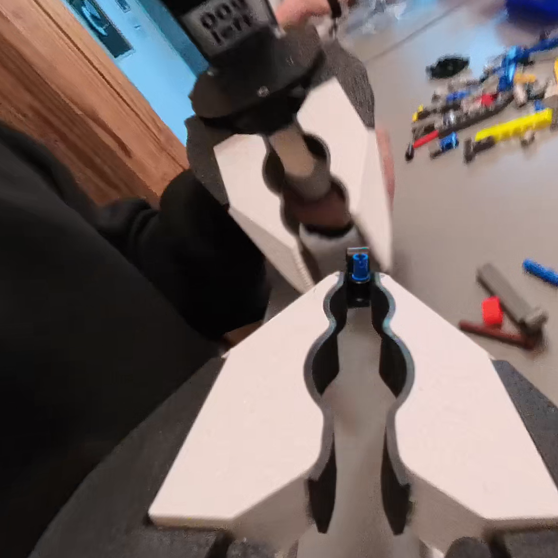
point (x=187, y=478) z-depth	70 mm.
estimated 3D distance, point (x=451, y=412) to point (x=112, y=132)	849 mm.
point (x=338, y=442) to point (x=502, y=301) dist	105 mm.
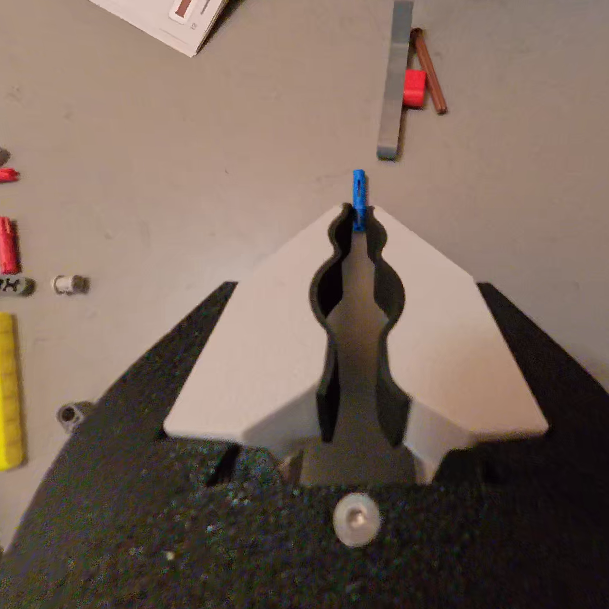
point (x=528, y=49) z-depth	141 mm.
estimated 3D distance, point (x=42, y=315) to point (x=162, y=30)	133 mm.
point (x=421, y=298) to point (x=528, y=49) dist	137 mm.
